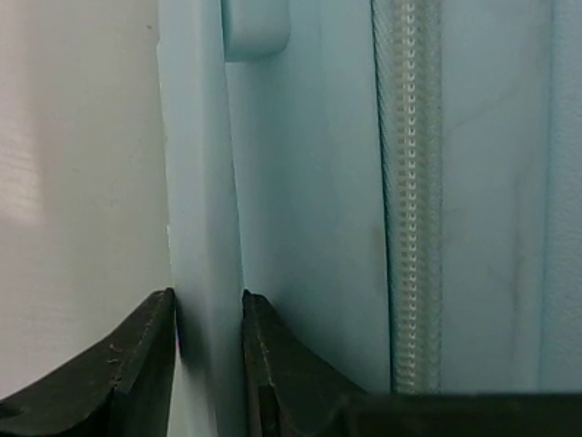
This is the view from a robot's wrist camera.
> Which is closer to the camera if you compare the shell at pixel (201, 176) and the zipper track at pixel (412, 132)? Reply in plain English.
Of the zipper track at pixel (412, 132) and the shell at pixel (201, 176), the one nearer the lens is the zipper track.
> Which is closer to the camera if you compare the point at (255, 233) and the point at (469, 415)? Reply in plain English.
Of the point at (469, 415) and the point at (255, 233), the one nearer the lens is the point at (469, 415).
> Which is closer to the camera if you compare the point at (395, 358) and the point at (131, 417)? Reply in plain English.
Of the point at (131, 417) and the point at (395, 358), the one nearer the lens is the point at (131, 417).
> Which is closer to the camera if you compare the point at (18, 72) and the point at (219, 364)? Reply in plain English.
Of the point at (219, 364) and the point at (18, 72), the one nearer the lens is the point at (219, 364).
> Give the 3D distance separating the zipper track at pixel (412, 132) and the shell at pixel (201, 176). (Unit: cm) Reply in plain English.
Measured in 3D, the distance from the zipper track at pixel (412, 132) to the shell at pixel (201, 176) is 4.6 cm.
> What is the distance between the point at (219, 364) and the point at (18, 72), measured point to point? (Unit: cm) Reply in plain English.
A straight line from the point at (219, 364) to the point at (18, 72) would be 11.1 cm long.
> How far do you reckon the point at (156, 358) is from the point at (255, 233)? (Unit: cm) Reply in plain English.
The point at (255, 233) lies at a distance from the point at (156, 358) of about 4.0 cm.
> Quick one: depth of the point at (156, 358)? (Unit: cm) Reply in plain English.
Seen from the camera, the point at (156, 358) lies at a depth of 11.6 cm.
